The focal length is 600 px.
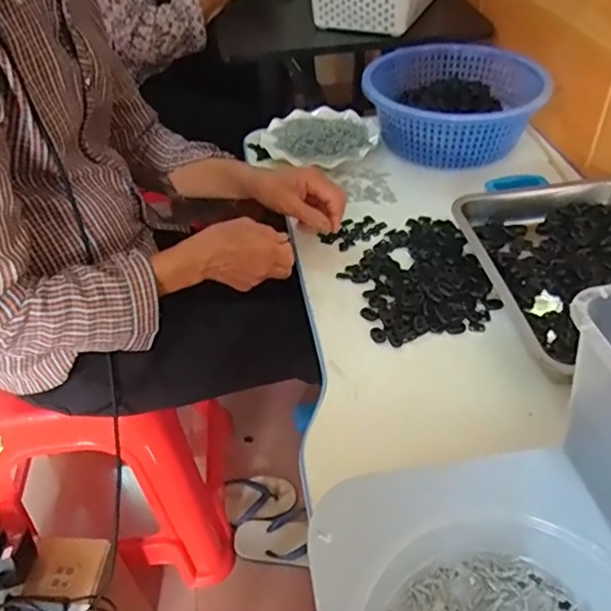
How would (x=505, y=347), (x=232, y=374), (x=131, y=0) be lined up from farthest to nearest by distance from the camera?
(x=131, y=0)
(x=232, y=374)
(x=505, y=347)

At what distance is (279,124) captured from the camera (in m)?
0.984

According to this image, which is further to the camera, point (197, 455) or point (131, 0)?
point (197, 455)

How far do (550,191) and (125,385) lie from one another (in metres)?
0.616

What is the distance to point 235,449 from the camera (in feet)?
4.270

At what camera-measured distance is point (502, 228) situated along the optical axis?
78.7cm

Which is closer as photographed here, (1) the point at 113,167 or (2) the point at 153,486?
(1) the point at 113,167

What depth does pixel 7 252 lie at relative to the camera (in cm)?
57.8

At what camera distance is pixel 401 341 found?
66.0 centimetres

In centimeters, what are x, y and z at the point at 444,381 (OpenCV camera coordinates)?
(14.6, 8.0, 62.6)

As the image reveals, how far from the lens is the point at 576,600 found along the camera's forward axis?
0.393m

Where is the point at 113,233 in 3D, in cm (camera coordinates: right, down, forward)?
(-23.9, -9.0, 74.3)

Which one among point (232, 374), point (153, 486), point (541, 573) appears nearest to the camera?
point (541, 573)

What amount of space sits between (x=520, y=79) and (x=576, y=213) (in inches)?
12.17

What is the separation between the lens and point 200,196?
83.8 cm

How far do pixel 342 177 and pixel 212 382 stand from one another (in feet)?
1.186

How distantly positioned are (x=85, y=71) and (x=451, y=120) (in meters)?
0.486

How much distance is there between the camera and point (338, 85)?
9.041 ft

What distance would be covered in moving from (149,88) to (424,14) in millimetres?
573

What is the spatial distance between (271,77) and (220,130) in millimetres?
139

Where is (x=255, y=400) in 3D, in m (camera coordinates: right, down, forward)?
(-0.110, 0.211, 1.320)

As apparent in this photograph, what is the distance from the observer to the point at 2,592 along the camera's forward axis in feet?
2.565
